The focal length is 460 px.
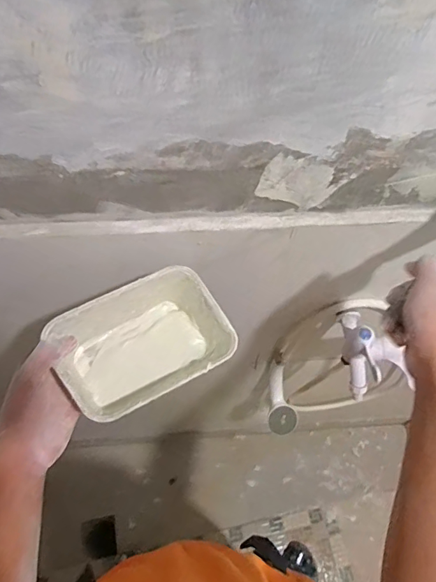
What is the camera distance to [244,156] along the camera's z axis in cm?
45.5

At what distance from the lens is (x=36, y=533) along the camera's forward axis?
433mm

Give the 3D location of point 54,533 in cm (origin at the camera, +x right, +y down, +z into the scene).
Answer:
(-46.9, 69.7, 131.8)

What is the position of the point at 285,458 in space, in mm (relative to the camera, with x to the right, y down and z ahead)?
(217, 532, 1439)

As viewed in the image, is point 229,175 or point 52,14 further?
point 229,175

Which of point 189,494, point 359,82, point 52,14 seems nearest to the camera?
point 52,14

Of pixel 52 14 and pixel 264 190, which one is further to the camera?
pixel 264 190

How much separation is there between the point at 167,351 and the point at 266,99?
29.3 centimetres

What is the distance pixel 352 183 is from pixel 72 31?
0.310 metres

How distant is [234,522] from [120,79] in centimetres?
134.5

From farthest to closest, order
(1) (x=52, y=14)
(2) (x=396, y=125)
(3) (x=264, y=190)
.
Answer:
(3) (x=264, y=190)
(2) (x=396, y=125)
(1) (x=52, y=14)

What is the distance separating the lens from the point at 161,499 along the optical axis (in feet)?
4.567

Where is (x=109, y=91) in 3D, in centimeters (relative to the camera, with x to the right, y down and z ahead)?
(-8.9, -16.4, 38.2)

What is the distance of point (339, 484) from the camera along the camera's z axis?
139.8 cm

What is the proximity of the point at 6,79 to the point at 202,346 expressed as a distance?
1.063 feet

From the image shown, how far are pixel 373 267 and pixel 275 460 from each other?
0.991m

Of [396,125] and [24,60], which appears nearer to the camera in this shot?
[24,60]

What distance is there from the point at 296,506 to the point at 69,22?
1.408m

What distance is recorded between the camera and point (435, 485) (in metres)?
0.374

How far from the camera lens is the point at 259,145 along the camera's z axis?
445 mm

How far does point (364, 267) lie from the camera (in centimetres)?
63.4

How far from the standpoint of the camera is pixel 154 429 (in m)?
1.430

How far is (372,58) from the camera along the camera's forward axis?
1.223 ft
